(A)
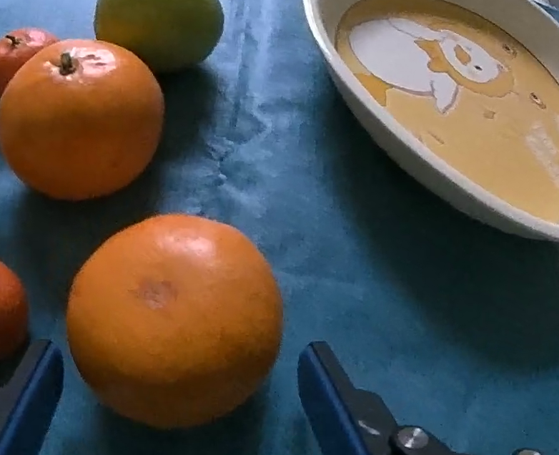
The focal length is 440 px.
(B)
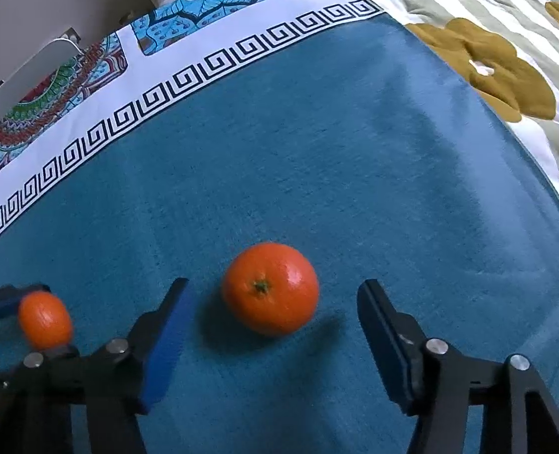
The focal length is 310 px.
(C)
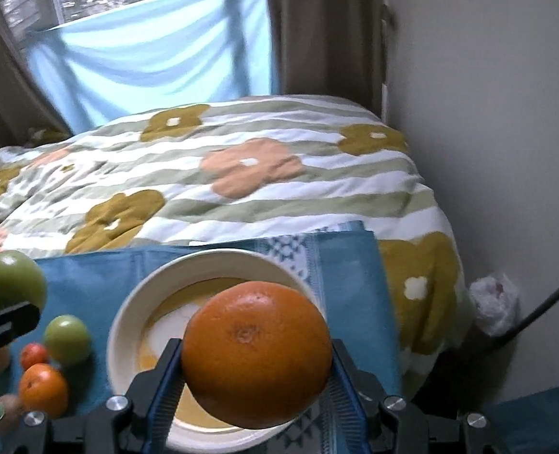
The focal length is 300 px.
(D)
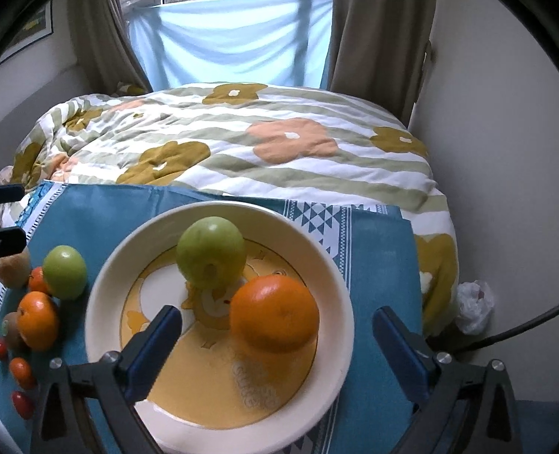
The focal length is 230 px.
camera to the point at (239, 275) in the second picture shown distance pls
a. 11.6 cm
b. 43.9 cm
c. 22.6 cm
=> a
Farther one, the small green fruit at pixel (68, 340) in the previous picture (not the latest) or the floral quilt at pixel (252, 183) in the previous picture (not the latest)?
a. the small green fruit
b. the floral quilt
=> b
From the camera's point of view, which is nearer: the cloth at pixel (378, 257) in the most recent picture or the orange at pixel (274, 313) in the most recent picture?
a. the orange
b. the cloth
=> a
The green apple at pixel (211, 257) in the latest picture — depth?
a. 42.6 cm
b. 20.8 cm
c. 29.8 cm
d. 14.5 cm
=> d
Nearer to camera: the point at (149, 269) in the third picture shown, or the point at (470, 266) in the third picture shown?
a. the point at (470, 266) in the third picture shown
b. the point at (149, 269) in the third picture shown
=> b
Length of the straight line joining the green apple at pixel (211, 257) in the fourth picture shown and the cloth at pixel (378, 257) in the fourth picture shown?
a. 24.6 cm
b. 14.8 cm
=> b
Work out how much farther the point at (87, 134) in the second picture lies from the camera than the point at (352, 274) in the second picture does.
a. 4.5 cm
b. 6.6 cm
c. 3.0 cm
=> a
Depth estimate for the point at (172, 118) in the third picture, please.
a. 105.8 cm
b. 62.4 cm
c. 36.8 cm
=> a
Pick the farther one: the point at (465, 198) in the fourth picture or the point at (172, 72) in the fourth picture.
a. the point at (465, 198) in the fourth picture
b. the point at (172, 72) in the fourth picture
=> b
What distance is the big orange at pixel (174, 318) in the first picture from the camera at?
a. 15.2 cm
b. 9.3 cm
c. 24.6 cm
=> b
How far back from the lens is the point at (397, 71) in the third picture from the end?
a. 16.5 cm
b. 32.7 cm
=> a
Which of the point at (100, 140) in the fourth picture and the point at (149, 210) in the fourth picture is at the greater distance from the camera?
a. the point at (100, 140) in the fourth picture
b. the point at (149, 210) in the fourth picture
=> a
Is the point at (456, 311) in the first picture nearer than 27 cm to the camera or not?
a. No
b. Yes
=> b
